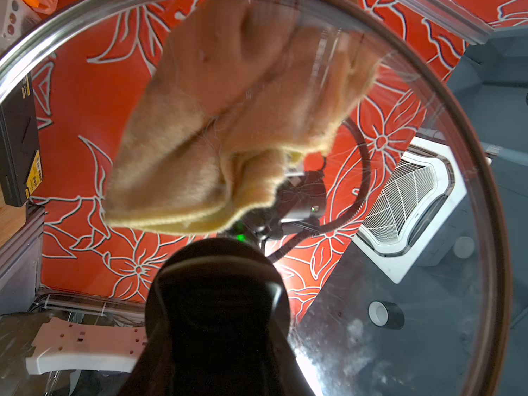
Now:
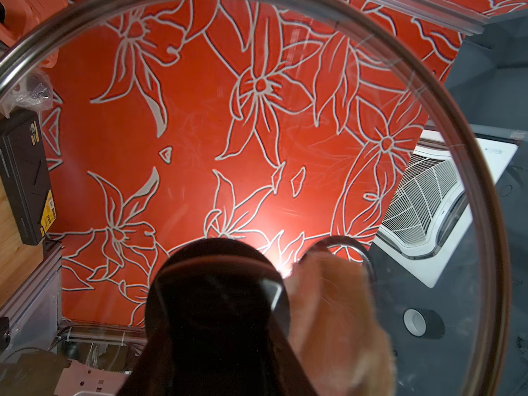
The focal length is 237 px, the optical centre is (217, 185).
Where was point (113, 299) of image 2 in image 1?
[96, 270]
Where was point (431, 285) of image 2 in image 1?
[396, 281]
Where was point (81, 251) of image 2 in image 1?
[66, 218]
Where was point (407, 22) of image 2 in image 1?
[418, 22]
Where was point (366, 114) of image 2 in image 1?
[367, 111]
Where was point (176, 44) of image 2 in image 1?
[185, 10]
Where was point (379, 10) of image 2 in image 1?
[393, 5]
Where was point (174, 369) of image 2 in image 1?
on the gripper
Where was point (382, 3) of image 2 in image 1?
out of view
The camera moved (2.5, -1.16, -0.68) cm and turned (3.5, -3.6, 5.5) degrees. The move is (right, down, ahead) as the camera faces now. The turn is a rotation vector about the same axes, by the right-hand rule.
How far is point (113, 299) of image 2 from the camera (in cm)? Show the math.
Match in image 1: (96, 270)
Lens distortion: small, but non-square pixels can throw off triangulation
Depth ≈ 73.9 cm
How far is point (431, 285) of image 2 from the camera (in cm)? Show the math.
Match in image 1: (396, 281)
Lens distortion: small, but non-square pixels can throw off triangulation
Depth ≈ 160.2 cm
